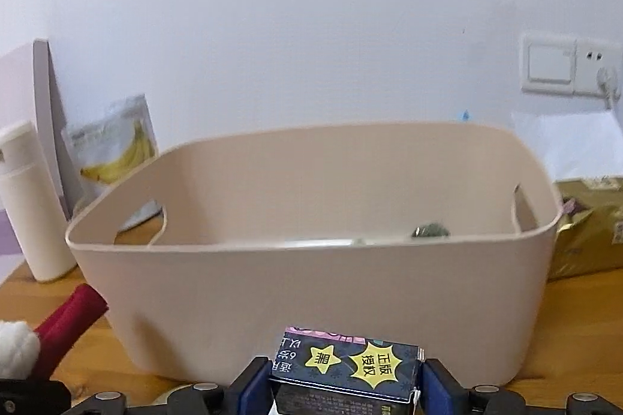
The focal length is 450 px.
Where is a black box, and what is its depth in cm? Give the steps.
Position in the image: (346, 381)
Endpoints: (272, 369), (418, 391)
Apparent span = √((418 − 272)² + (391 − 369)²) = 148 px
True span ≈ 4.2 cm
Depth = focal length × true span ÷ apparent span = 450 × 4.2 ÷ 148 = 12.8 cm
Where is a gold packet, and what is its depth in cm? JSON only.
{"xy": [613, 224], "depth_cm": 31.4}
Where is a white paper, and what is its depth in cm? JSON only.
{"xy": [577, 146], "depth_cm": 36.7}
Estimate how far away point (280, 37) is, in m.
0.580
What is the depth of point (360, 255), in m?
0.188
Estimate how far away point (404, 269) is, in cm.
19.1
